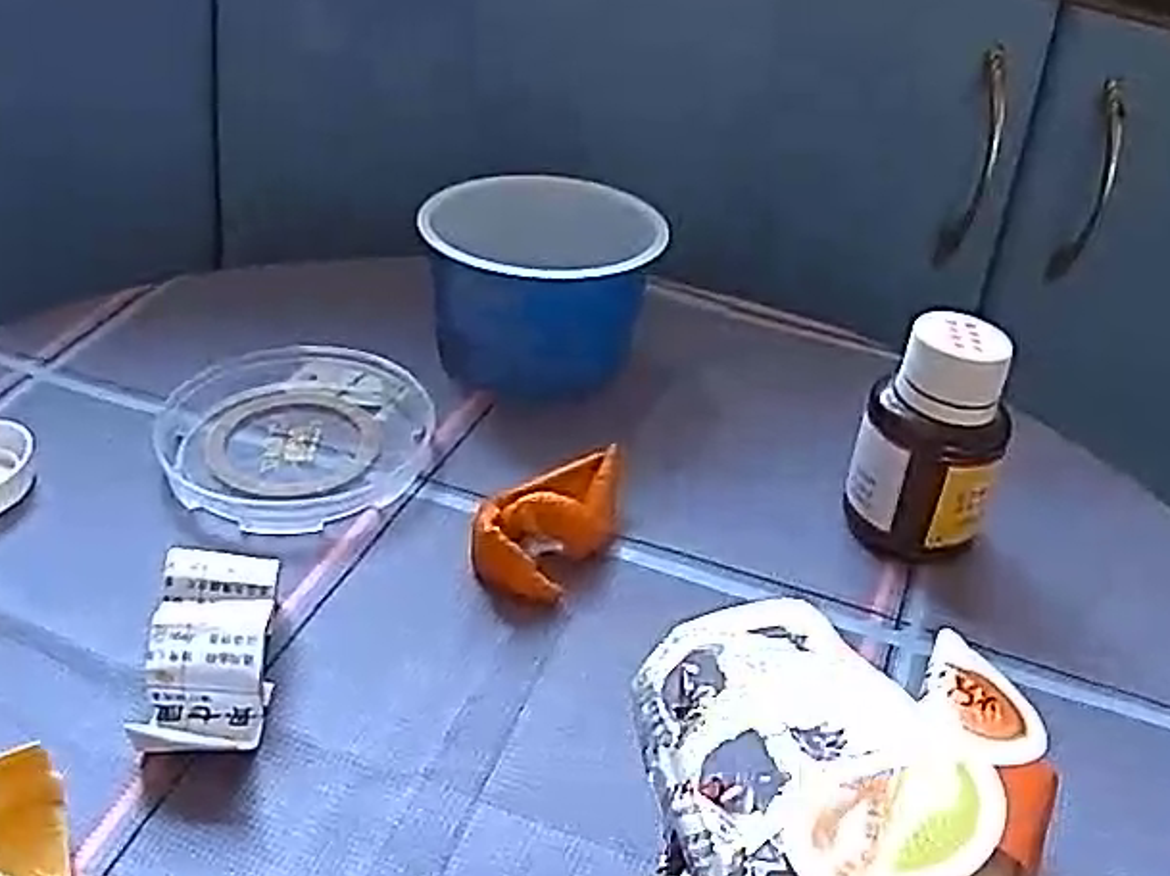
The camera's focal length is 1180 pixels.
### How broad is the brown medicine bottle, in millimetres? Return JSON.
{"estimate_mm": 42}

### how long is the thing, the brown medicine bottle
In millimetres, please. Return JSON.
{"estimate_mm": 76}

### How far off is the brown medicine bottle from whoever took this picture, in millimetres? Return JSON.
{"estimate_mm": 331}

